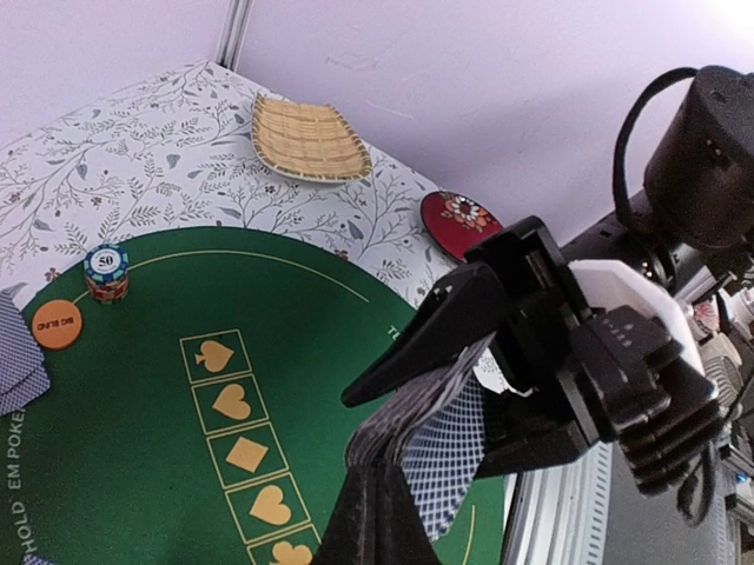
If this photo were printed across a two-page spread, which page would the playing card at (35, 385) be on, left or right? left
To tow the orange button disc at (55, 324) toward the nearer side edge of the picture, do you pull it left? yes
